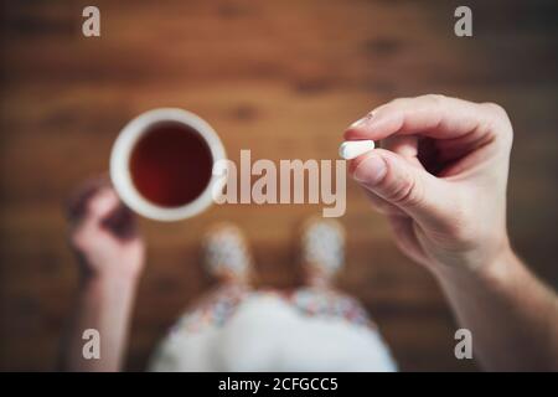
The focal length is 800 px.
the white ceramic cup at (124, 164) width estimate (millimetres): 76
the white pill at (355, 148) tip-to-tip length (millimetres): 20
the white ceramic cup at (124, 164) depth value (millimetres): 538
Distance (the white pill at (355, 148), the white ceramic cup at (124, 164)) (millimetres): 173
